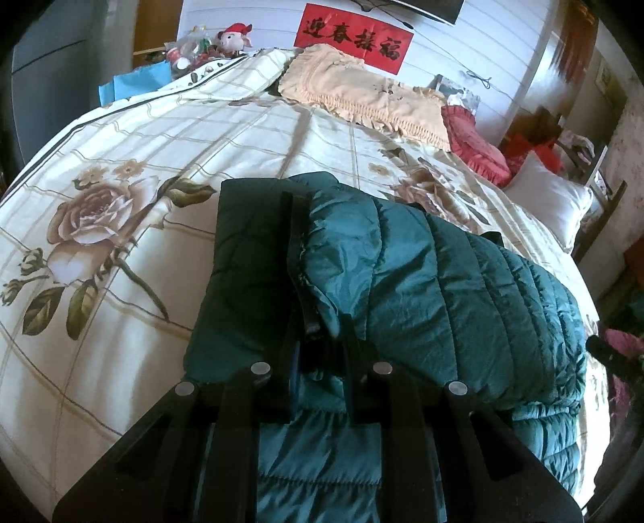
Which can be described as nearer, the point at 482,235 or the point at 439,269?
the point at 439,269

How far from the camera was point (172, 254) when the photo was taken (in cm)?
19.4

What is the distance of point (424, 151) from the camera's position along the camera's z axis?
721 millimetres

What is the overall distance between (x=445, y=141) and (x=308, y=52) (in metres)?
0.621

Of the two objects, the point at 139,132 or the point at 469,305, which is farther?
the point at 139,132

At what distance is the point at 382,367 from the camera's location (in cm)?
7.5

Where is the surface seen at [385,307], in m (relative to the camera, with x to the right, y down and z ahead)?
(0.033, 0.022, 0.119)

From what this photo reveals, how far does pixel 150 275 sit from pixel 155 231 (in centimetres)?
5.0

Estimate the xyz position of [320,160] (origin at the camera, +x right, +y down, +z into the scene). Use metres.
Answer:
(0.002, -0.156, 0.353)

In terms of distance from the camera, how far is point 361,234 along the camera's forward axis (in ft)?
0.419

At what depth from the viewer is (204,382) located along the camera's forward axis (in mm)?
115

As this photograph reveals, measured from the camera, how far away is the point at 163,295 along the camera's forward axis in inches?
6.64

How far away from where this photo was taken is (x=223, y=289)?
0.141 meters

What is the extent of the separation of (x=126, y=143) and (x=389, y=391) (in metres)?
0.487

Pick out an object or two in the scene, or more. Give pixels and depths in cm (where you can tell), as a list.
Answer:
- peach fringed cloth [362,96]: 70.4 cm
- floral bedspread [120,200]: 21.6 cm
- red banner [354,40]
- teal quilted puffer jacket [442,281]: 13.6 cm
- plush toy [233,36]
- red heart cushion [475,141]: 74.5 cm

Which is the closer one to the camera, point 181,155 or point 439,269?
point 439,269

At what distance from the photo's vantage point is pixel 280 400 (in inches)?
2.61

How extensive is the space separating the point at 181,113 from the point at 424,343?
58.1cm
